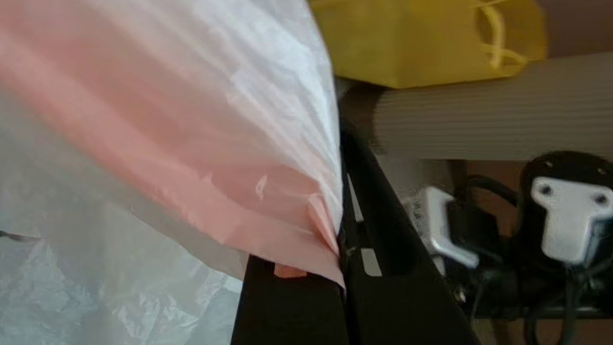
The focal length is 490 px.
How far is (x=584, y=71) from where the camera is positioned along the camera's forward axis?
65.6 centimetres

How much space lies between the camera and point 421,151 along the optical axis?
860 mm

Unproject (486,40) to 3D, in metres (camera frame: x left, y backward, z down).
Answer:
(-0.253, -0.700, -0.188)

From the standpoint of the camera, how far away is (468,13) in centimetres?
61.9

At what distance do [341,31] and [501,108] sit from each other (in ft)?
0.871

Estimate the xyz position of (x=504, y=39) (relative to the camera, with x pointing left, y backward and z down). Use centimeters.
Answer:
(-29.6, -74.5, -20.1)

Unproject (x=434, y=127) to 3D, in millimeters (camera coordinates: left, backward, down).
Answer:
(-204, -799, -73)

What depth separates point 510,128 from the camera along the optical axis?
0.715m

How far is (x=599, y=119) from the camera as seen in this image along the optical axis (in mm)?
635

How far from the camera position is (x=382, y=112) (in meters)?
0.854

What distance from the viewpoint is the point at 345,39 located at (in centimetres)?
77.9

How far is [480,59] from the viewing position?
67.4 cm

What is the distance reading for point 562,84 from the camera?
0.664 meters

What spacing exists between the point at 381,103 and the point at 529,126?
0.251m

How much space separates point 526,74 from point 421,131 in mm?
183
